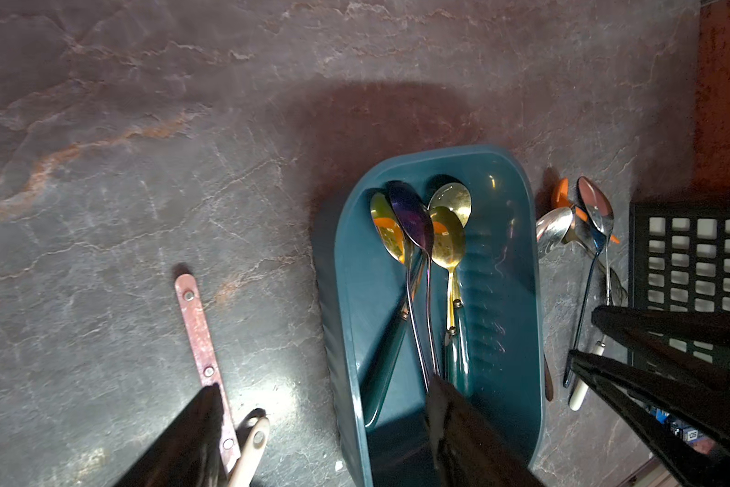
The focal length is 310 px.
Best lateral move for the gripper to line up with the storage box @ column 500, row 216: right.
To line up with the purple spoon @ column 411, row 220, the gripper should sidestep right.
